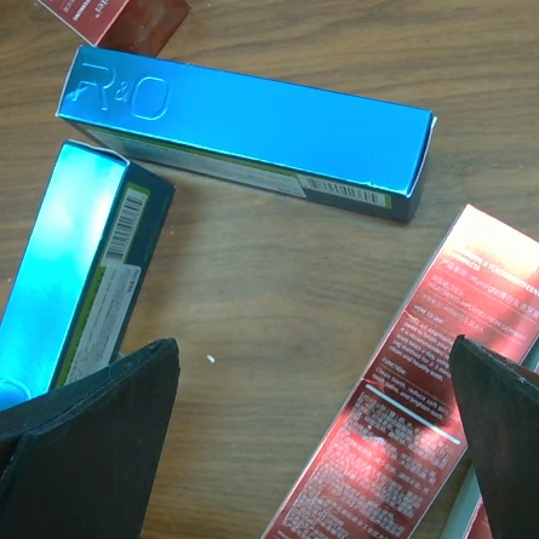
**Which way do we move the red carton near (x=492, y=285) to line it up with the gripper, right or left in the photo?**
left

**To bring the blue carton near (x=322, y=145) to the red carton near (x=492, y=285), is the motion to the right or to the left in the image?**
right

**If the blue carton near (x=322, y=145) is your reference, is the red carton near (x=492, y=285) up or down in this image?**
down

